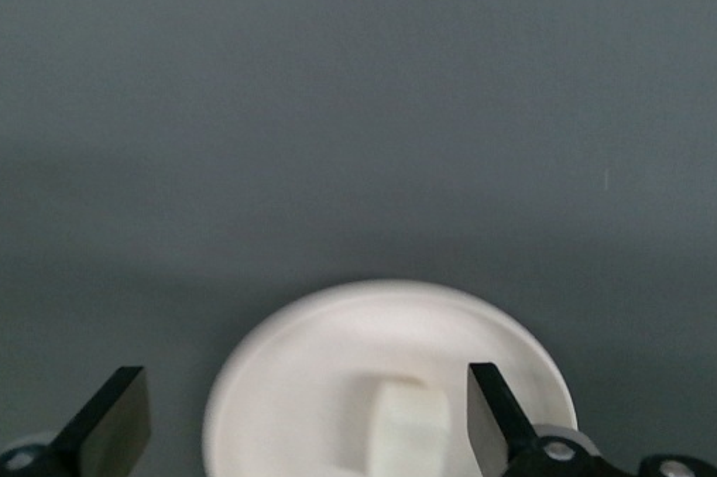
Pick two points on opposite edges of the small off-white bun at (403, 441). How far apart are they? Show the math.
Physical size ≈ 4.4 cm
Edge pixels: (367, 439), (446, 445)
Apparent size = √((446 − 367)² + (445 − 439)²) = 79 px
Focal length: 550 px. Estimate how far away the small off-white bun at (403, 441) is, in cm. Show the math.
Depth = focal length × physical size / apparent size = 550 × 4.4 / 79 = 30.6 cm
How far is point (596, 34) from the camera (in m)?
0.271
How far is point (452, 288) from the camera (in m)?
0.302
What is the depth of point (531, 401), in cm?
30.5
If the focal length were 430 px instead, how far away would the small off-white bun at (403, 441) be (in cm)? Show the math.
Depth = focal length × physical size / apparent size = 430 × 4.4 / 79 = 23.9 cm
